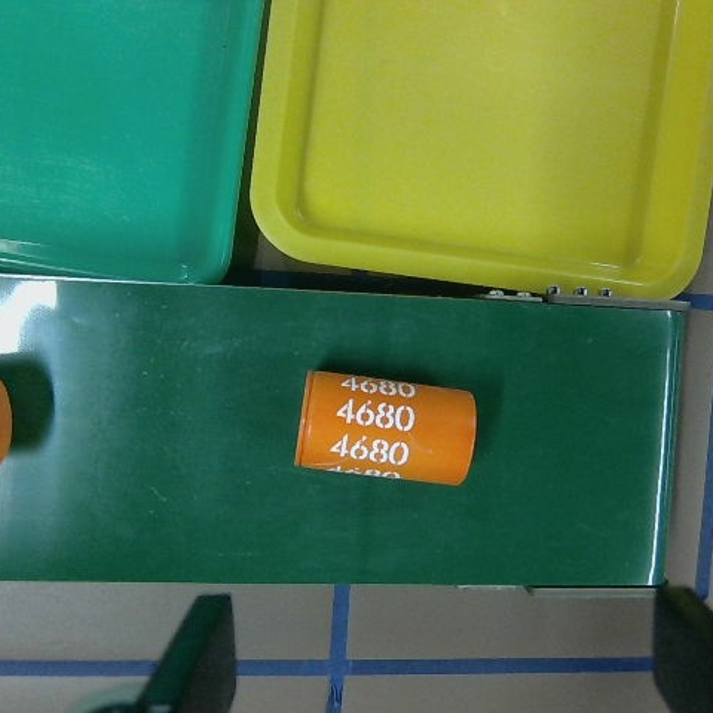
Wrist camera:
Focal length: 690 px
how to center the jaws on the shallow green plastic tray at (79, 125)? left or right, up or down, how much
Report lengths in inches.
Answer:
Left: 7.3 in / up: 6.3 in.
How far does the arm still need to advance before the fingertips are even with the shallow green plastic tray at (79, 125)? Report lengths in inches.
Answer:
9.7 in.
